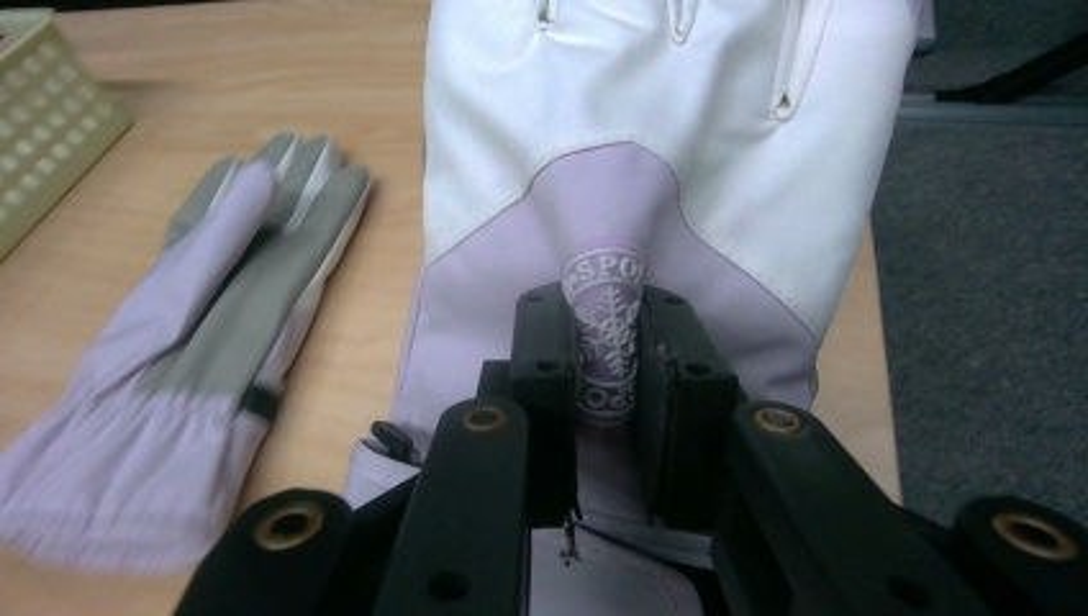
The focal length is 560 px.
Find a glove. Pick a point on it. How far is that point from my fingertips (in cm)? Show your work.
Where the fingertips would meet: pixel (587, 340), depth ≈ 11.2 cm
Glove: pixel (121, 473), depth ≈ 22.2 cm
Ahead = object depth - fingertip depth = 22.2 - 11.2 = 11.0 cm
Right of the fingertips ≈ -17.8 cm
Down from the fingertips ≈ 6.0 cm
Total distance = √(ahead² + right² + down²) = √(11.0² + (-17.8)² + 6.0²) = 21.8 cm
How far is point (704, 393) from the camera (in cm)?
7.3
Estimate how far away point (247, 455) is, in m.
0.234
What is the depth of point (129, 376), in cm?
25.0
